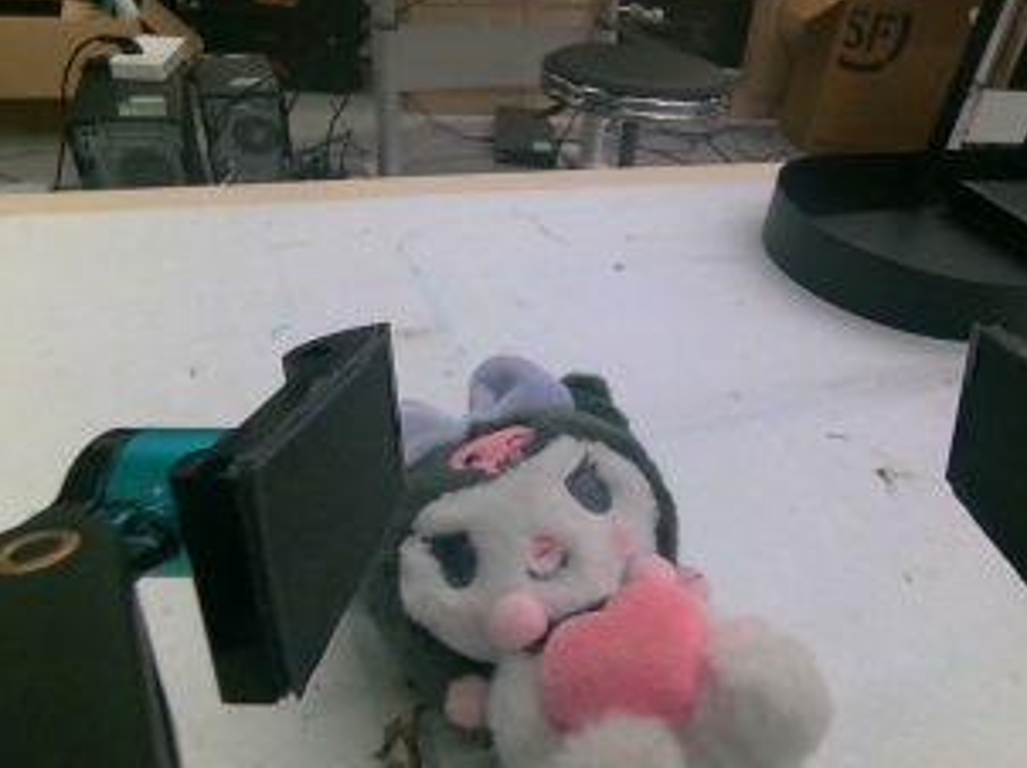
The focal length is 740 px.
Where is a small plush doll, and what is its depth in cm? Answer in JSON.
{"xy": [559, 640], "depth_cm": 11.9}
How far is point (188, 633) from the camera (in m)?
0.163
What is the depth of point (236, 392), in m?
0.232
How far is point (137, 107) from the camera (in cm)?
117.3
